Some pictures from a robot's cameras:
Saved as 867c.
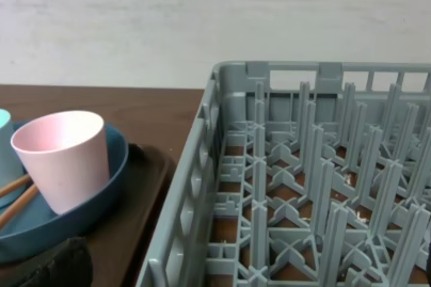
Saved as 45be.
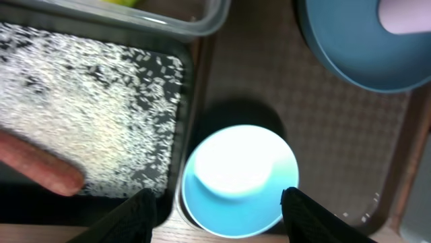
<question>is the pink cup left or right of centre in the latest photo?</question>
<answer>right</answer>
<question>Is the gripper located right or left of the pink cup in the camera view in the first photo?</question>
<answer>right</answer>
